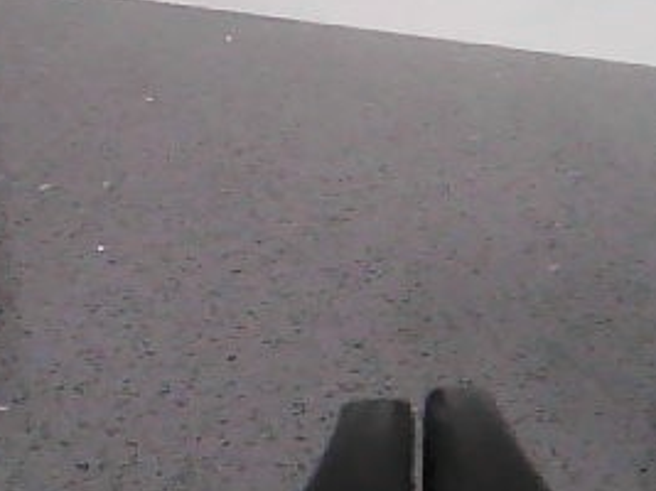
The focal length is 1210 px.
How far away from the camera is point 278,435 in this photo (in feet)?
1.068

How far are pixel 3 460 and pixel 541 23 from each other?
45.7 centimetres

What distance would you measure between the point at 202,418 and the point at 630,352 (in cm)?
14.0

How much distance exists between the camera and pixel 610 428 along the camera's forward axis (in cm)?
34.4

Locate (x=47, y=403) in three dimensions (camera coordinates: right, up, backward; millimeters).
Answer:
(-74, -41, -329)

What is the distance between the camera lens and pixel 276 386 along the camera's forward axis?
347 mm

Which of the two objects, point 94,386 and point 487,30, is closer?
point 94,386

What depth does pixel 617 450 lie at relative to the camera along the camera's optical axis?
33.4 cm

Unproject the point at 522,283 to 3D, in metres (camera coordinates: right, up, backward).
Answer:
(0.067, -0.013, -0.418)

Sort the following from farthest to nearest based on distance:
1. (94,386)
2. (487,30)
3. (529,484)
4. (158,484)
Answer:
(487,30) → (94,386) → (158,484) → (529,484)

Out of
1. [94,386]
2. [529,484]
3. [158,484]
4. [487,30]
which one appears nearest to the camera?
[529,484]

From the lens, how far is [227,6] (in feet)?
2.275

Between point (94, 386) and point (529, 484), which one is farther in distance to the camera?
point (94, 386)

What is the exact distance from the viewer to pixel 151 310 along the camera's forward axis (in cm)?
37.8

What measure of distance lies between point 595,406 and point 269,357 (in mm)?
97

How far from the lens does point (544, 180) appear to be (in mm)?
506

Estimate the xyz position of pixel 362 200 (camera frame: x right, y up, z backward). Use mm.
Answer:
(13, 18, -469)

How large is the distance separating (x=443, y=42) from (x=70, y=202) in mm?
294

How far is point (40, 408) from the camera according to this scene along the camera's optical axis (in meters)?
0.326

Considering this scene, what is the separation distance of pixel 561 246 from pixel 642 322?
56 mm

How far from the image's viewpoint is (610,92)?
62.0cm

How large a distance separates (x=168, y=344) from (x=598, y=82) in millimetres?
350
